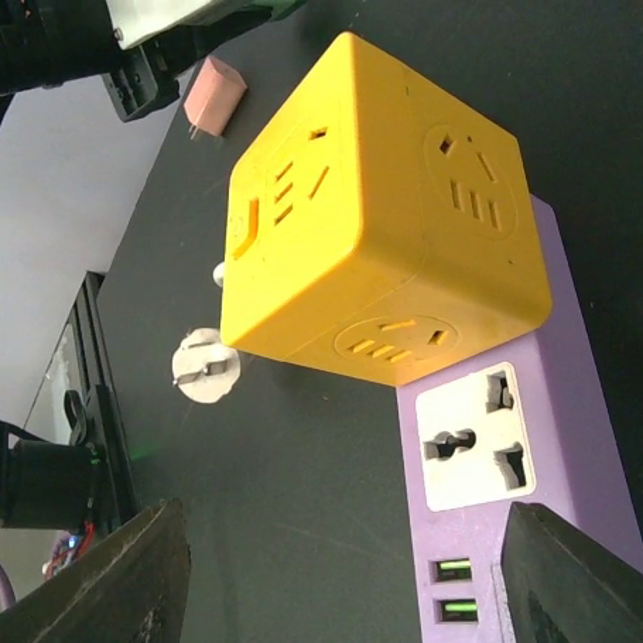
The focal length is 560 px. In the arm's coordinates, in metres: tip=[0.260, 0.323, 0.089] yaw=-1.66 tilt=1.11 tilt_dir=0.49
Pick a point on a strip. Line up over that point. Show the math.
Strip: pixel (549, 468)
Where the gripper would land: (581, 545)
Error right in the picture ≈ 0.011 m (as if seen from straight overhead; perspective puts the point's pixel left of the landing spot)
Error up in the picture ≈ 0.015 m
Picture right, in the arm's axes = (cos(yaw), sin(yaw)) = (cos(-1.66), sin(-1.66)) = (-0.089, -0.996)
Picture up, in the arm's axes = (-sin(yaw), cos(yaw)) = (0.996, -0.089)
Move = error right × picture right + error up × picture up = 0.011 × (-0.089, -0.996) + 0.015 × (0.996, -0.089) = (0.014, -0.012) m
New position = tip + move = (0.260, 0.323) + (0.014, -0.012) = (0.274, 0.311) m
Distance to move = √(0.014² + (-0.012)²) = 0.018 m
Already lined up (within 0.02 m)? 0.018 < 0.02, so yes
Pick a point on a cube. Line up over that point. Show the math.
Cube: pixel (372, 212)
Where the gripper would land: (581, 545)
Error right in the picture ≈ 0.016 m (as if seen from straight overhead; perspective puts the point's pixel left of the landing spot)
Error up in the picture ≈ 0.054 m
Picture right, in the arm's axes = (cos(yaw), sin(yaw)) = (cos(-1.66), sin(-1.66)) = (-0.089, -0.996)
Picture up, in the arm's axes = (-sin(yaw), cos(yaw)) = (0.996, -0.089)
Move = error right × picture right + error up × picture up = 0.016 × (-0.089, -0.996) + 0.054 × (0.996, -0.089) = (0.052, -0.021) m
New position = tip + move = (0.260, 0.323) + (0.052, -0.021) = (0.312, 0.302) m
Distance to move = √(0.052² + (-0.021)²) = 0.056 m
Already lined up (within 0.02 m)? 0.056 ≥ 0.02, so no
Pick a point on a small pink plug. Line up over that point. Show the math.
Small pink plug: pixel (219, 96)
Where the gripper would land: (581, 545)
Error right in the picture ≈ -0.204 m
Error up in the picture ≈ 0.308 m
Picture right, in the arm's axes = (cos(yaw), sin(yaw)) = (cos(-1.66), sin(-1.66)) = (-0.089, -0.996)
Picture up, in the arm's axes = (-sin(yaw), cos(yaw)) = (0.996, -0.089)
Move = error right × picture right + error up × picture up = -0.204 × (-0.089, -0.996) + 0.308 × (0.996, -0.089) = (0.325, 0.176) m
New position = tip + move = (0.260, 0.323) + (0.325, 0.176) = (0.585, 0.499) m
Distance to move = √(0.325² + 0.176²) = 0.370 m
Already lined up (within 0.02 m)? 0.370 ≥ 0.02, so no
